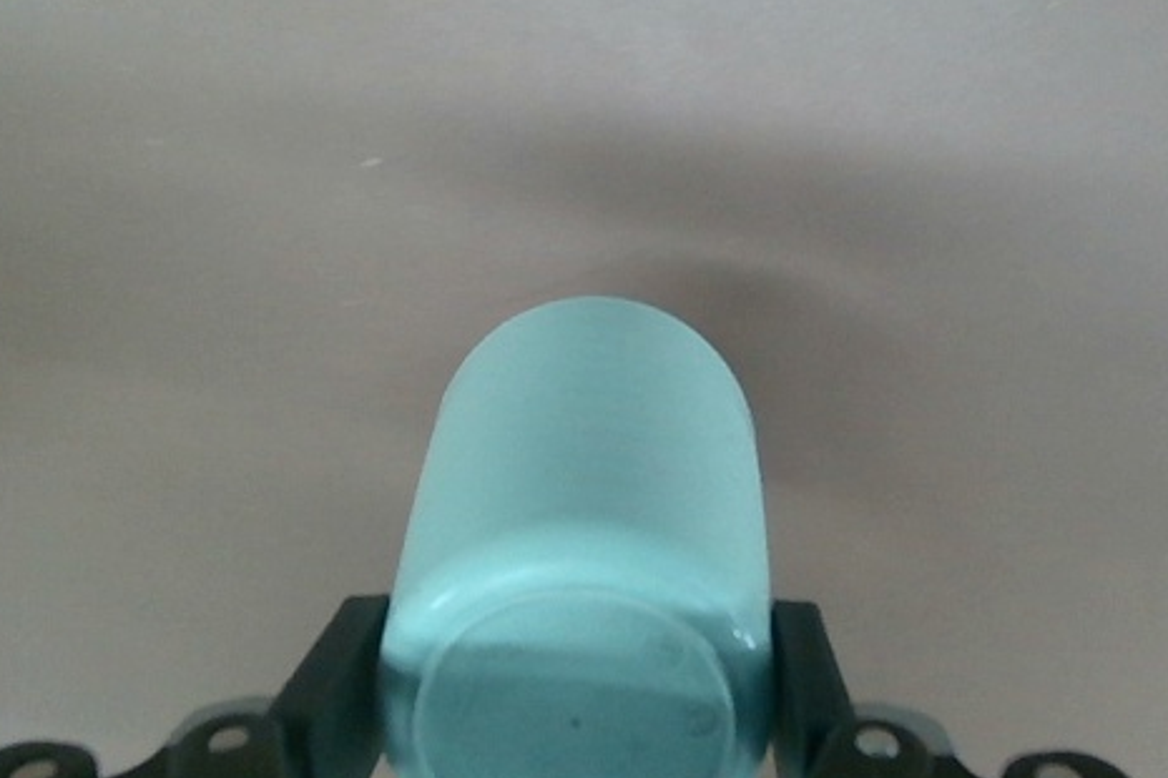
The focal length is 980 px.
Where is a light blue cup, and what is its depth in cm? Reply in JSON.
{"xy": [576, 636], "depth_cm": 12.7}
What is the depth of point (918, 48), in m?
0.35
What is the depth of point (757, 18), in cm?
34.9
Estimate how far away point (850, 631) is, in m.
0.40
